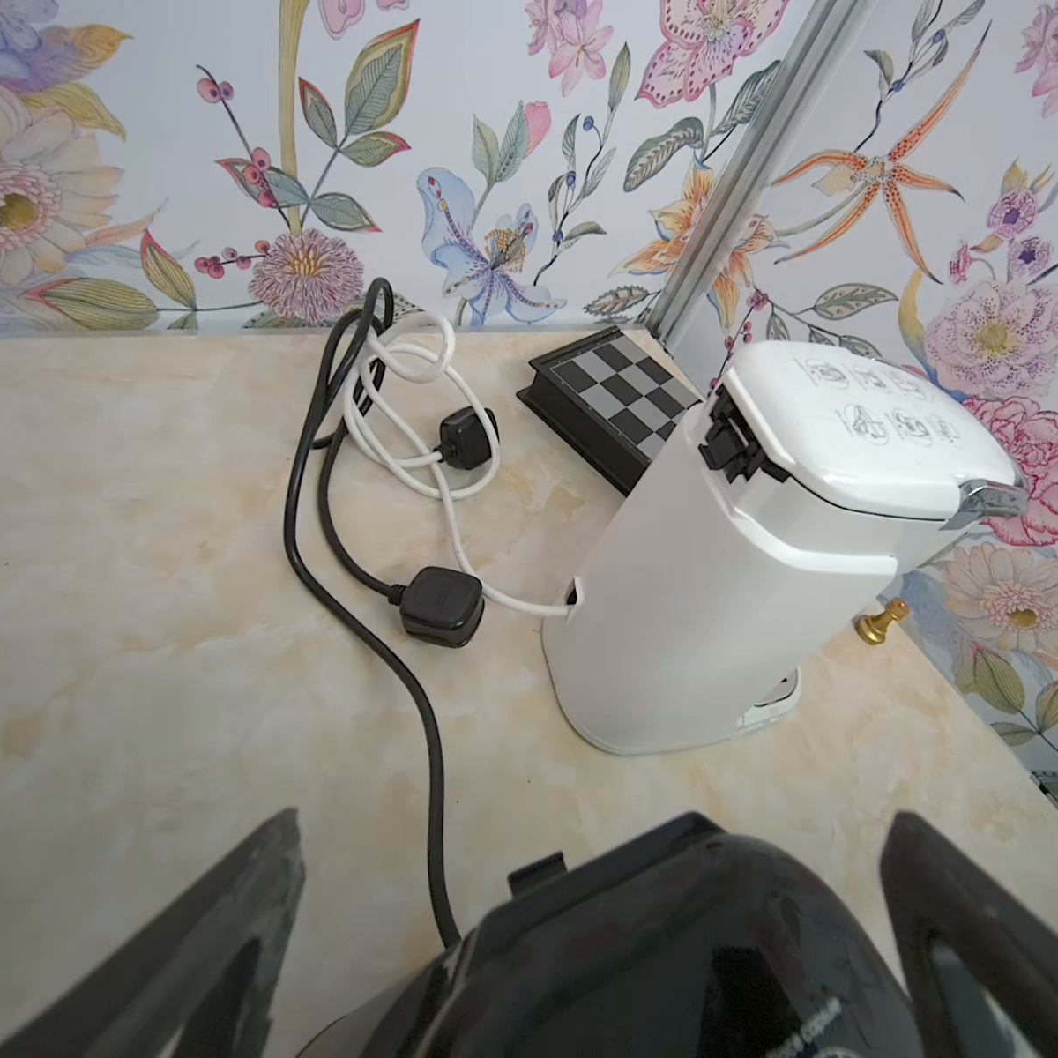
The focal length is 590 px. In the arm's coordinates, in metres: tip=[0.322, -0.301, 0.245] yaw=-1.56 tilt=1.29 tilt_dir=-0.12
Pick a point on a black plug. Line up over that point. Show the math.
Black plug: pixel (443, 604)
Going straight down, the gripper lands at: (360, 1036)
Error right in the image ≈ -0.008 m (measured in the arm's xy plane; from this camera angle, the point appears right of the landing spot)
Error up in the image ≈ 0.181 m
Image right, in the arm's axes = (cos(yaw), sin(yaw)) = (cos(-1.56), sin(-1.56)) = (0.011, -1.000)
Image up, in the arm's axes = (-sin(yaw), cos(yaw)) = (1.000, 0.011)
Move = error right * image right + error up * image up = -0.008 * (0.011, -1.000) + 0.181 * (1.000, 0.011) = (0.181, 0.010) m
Goal = tip + move = (0.322, -0.301) + (0.181, 0.010) = (0.503, -0.291) m
Length of the move = sqrt(0.181^2 + 0.010^2) = 0.181 m
Already lined up (within 0.02 m)? 0.181 >= 0.02, so no
